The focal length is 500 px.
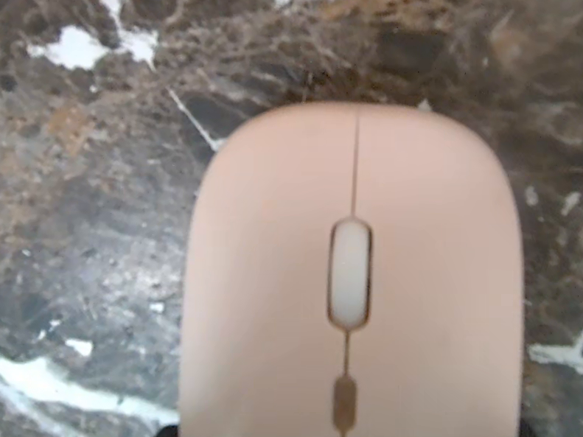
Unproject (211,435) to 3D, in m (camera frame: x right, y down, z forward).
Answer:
(-0.012, 0.031, 0.083)

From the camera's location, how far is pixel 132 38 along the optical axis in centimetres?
9.5

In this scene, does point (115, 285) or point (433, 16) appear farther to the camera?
point (115, 285)

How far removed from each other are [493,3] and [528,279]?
0.163ft

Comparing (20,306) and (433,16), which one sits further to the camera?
(20,306)

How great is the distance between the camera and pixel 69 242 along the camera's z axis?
0.354 feet

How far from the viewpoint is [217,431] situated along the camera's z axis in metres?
0.082

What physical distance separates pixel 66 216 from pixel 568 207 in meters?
0.099

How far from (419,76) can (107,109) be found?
0.060 meters

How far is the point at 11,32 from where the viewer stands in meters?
0.098

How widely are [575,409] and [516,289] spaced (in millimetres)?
41

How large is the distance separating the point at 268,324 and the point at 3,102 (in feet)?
0.223

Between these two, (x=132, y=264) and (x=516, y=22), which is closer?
(x=516, y=22)

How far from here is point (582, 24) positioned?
8.1 centimetres

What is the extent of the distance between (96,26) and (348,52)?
4.8cm

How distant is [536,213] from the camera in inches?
3.58

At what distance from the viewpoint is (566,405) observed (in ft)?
0.328

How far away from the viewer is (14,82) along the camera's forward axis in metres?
0.101

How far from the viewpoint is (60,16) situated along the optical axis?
96 mm

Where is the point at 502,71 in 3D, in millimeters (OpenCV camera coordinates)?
(39, -25, 85)

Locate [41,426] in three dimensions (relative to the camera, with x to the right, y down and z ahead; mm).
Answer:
(-54, 42, 120)
